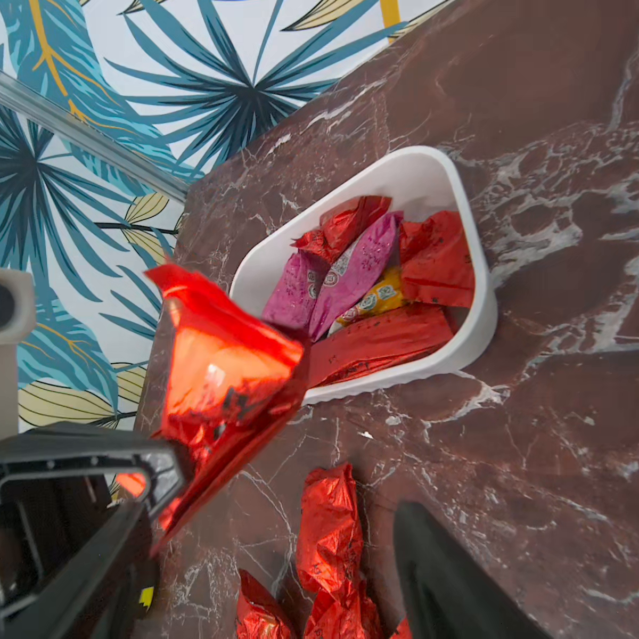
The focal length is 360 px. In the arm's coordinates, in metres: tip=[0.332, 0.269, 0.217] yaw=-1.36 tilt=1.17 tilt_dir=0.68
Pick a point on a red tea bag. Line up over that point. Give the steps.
Red tea bag: pixel (226, 376)
Going straight down, the gripper lands at: (514, 525)
Error right in the image ~ -0.003 m
Error up in the image ~ 0.033 m
Image right, in the arm's axes = (cos(yaw), sin(yaw)) = (cos(-1.36), sin(-1.36)) = (0.209, -0.978)
Image up, in the arm's axes = (-sin(yaw), cos(yaw)) = (0.978, 0.209)
Move = error right * image right + error up * image up = -0.003 * (0.209, -0.978) + 0.033 * (0.978, 0.209) = (0.032, 0.010) m
Goal = tip + move = (0.332, 0.269) + (0.032, 0.010) = (0.364, 0.279) m
Distance to move = sqrt(0.032**2 + 0.010**2) = 0.034 m
Lined up already (within 0.02 m)? 0.034 >= 0.02, so no
